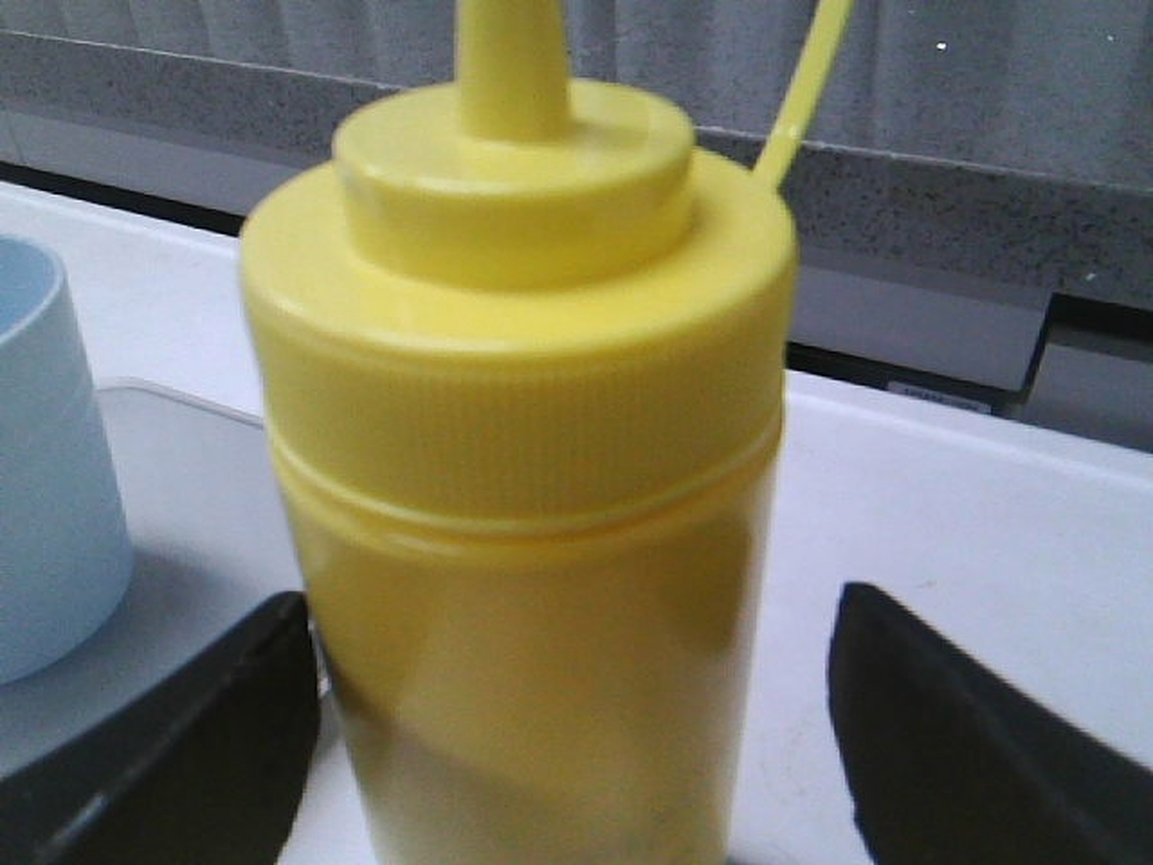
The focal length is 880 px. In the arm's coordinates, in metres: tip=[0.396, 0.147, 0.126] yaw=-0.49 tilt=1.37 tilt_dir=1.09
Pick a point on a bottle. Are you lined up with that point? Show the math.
Bottle: pixel (525, 415)
Going straight down, the gripper lands at: (593, 655)
Gap right in the image ~ -0.005 m
Gap up in the image ~ -0.015 m (measured parallel to the ground, though from here the point appears above the landing spot)
Image right, in the arm's axes = (cos(yaw), sin(yaw)) = (cos(-0.49), sin(-0.49)) = (0.882, -0.471)
Image up, in the arm's axes = (-sin(yaw), cos(yaw)) = (0.471, 0.882)
Move = gap right * image right + gap up * image up = -0.005 * (0.882, -0.471) + (-0.015) * (0.471, 0.882) = (-0.011, -0.011) m
Target = tip + move = (0.396, 0.147) + (-0.011, -0.011) = (0.385, 0.136) m
Distance to move = sqrt((-0.011)**2 + (-0.011)**2) = 0.016 m
Lined up (within 0.02 m)? 0.016 < 0.02, so yes
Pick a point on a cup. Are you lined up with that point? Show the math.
Cup: pixel (45, 523)
Going straight down, the gripper lands at: (593, 655)
Gap right in the image ~ -0.113 m
Gap up in the image ~ 0.062 m
Image right, in the arm's axes = (cos(yaw), sin(yaw)) = (cos(-0.49), sin(-0.49)) = (0.882, -0.471)
Image up, in the arm's axes = (-sin(yaw), cos(yaw)) = (0.471, 0.882)
Move = gap right * image right + gap up * image up = -0.113 * (0.882, -0.471) + 0.062 * (0.471, 0.882) = (-0.070, 0.108) m
Target = tip + move = (0.396, 0.147) + (-0.070, 0.108) = (0.326, 0.255) m
Distance to move = sqrt((-0.070)**2 + 0.108**2) = 0.129 m
Lined up (within 0.02 m)? 0.129 >= 0.02, so no
